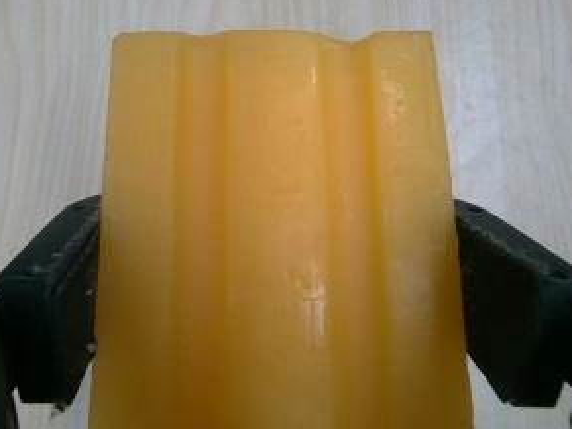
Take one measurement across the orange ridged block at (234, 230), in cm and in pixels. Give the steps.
True size: about 6.5 cm
Edge pixels: (103, 230), (453, 230)
Size in pixels = 453 - 103 = 350 px
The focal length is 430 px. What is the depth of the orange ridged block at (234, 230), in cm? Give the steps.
Distance = focal length * true size / size in pixels = 430 * 6.5 / 350 = 8.0 cm
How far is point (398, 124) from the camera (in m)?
0.081
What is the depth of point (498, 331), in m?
0.073
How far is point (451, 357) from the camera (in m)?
0.075
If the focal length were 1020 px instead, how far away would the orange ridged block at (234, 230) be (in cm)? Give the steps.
Distance = focal length * true size / size in pixels = 1020 * 6.5 / 350 = 18.9 cm
